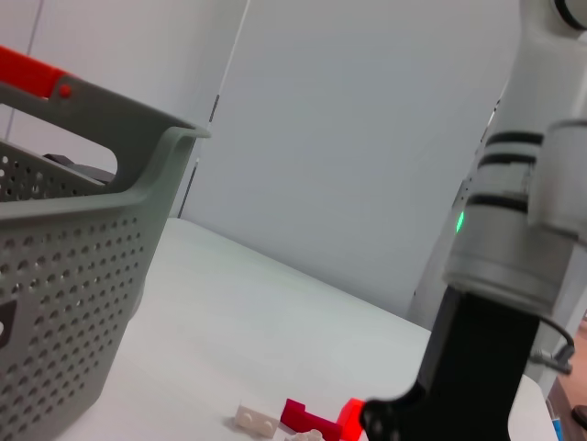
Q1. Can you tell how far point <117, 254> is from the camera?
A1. 29.4 centimeters

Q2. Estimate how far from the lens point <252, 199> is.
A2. 88.3 centimeters

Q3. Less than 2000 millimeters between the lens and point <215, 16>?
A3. yep

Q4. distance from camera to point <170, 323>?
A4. 52.9 centimeters

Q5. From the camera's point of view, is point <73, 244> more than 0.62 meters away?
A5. nope

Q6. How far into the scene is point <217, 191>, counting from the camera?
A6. 89.2 centimeters

